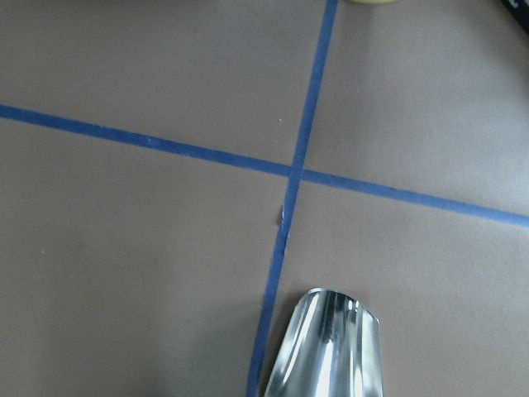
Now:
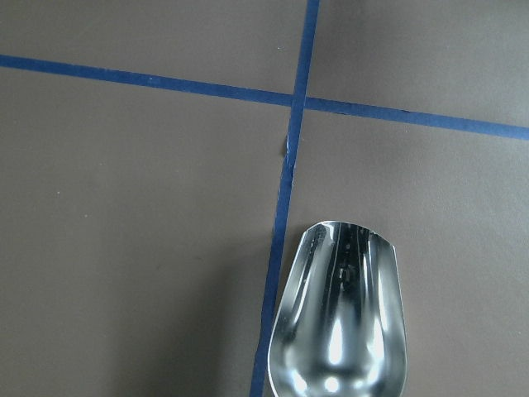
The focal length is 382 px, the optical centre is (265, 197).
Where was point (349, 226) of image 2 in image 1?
[337, 295]
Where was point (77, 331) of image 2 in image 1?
[61, 394]
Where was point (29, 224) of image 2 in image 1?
[11, 284]
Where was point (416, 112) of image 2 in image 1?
[402, 189]
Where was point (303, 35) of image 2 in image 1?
[304, 108]
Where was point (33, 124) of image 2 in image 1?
[19, 179]
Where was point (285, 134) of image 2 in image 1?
[281, 203]
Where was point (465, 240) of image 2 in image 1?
[436, 308]
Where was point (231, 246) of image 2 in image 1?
[224, 310]
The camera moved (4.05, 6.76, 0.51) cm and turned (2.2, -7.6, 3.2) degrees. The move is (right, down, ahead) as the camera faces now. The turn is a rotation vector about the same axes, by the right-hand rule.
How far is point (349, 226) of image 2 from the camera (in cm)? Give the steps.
Same point in image 1: (337, 295)
Lens distortion: small
With the camera's turn undone = (337, 295) rotated by (-2.2, 7.6, -3.2) degrees = (398, 309)
Shift in y = 309 - 226 = 83 px
Pixels from centre = 309 - 197 = 112 px
Depth = (focal length · move down - pixels from centre · move ahead) / shift = (382 · 6.76 - 112 · 0.51) / 83 = (2582.32 - 57.12) / 83 = 2525.2 / 83 = 30.4 cm
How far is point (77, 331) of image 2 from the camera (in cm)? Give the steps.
Same point in image 1: (61, 394)
Lens distortion: small
With the camera's turn undone = (61, 394) rotated by (-2.2, 7.6, -3.2) degrees = (130, 410)
Shift in y = 410 - 331 = 79 px
Pixels from centre = 410 - 197 = 213 px
Depth = (focal length · move down - pixels from centre · move ahead) / shift = (382 · 6.76 - 213 · 0.51) / 79 = (2582.32 - 108.63) / 79 = 2473.69 / 79 = 31.3 cm
